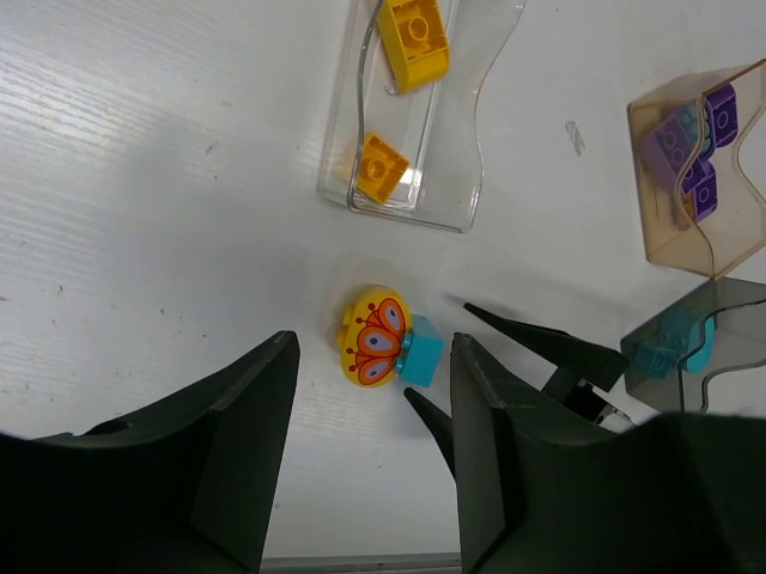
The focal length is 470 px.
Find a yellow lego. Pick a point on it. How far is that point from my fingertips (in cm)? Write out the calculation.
Where the fingertips would meet: pixel (363, 343), depth ≈ 14.9 cm
Yellow lego: pixel (411, 24), depth ≈ 26.9 cm
Ahead = object depth − fingertip depth = 26.9 − 14.9 = 12.0 cm
Right of the fingertips ≈ 2.2 cm
Down from the fingertips ≈ -17.1 cm
Distance = √(ahead² + right² + down²) = √(12.0² + 2.2² + (-17.1)²) = 21.0 cm
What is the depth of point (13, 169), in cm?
22.8
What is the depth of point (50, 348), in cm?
25.4
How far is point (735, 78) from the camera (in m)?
0.345
